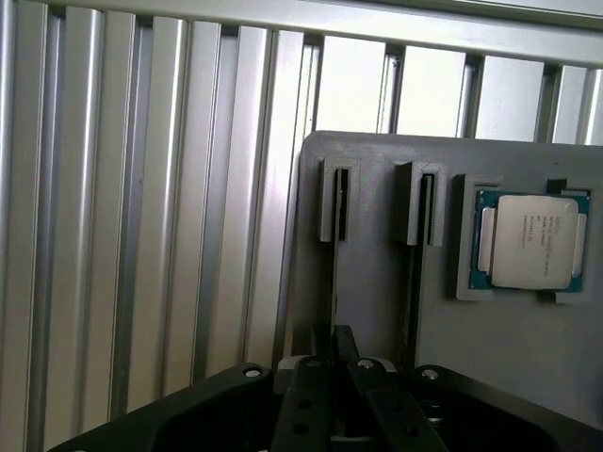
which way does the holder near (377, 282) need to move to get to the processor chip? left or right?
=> Right.
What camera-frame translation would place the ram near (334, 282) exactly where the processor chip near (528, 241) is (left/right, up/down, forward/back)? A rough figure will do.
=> Right 9 cm, up 2 cm and forward 0 cm.
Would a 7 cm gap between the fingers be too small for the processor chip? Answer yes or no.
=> No.
